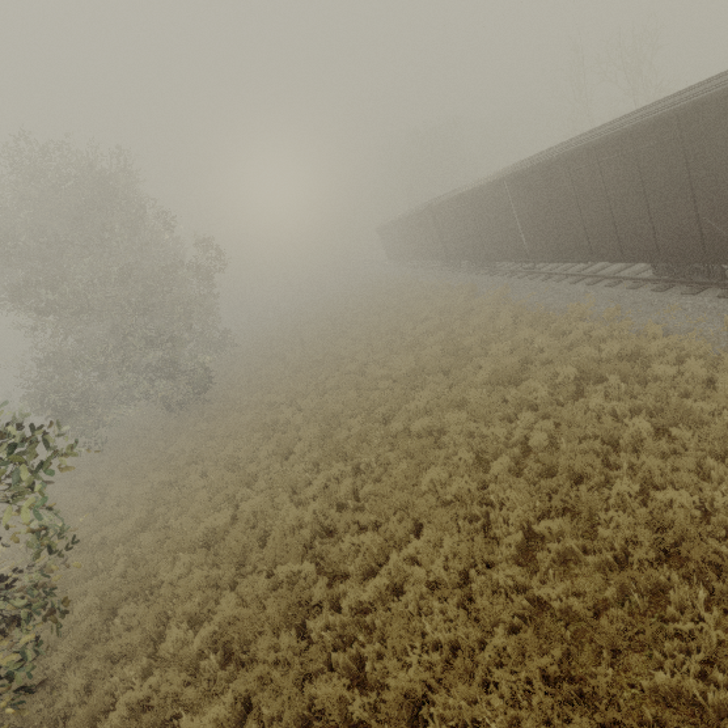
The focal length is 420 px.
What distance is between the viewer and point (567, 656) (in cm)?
547

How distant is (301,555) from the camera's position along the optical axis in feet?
30.6

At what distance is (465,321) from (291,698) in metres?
14.4

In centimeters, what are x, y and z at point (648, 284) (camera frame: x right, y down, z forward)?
(909, -254, 1294)

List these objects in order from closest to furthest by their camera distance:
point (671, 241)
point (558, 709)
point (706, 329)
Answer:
point (558, 709), point (706, 329), point (671, 241)

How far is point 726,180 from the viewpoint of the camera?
332 inches

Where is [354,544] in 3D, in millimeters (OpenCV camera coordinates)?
(-186, 3733, 8891)

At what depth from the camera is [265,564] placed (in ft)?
30.8

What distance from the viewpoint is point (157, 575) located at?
1106cm

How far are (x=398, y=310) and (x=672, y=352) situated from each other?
57.1 ft

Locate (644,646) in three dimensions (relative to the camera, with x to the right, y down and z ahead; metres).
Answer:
(3.47, 3.47, 5.19)

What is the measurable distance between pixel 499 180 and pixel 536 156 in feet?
5.17

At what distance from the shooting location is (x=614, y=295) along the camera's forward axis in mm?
13512

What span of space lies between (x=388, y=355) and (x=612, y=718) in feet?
49.8

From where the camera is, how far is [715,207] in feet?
29.2

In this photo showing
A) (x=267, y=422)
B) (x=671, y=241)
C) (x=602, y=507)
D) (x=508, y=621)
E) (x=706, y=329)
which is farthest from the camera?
(x=267, y=422)

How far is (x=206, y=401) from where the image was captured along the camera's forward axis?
25.1 m

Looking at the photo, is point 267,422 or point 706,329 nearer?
point 706,329

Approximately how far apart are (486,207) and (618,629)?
17.2m

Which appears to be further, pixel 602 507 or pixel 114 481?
pixel 114 481

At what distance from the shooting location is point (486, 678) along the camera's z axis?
18.1 feet

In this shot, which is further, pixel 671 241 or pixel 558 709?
pixel 671 241
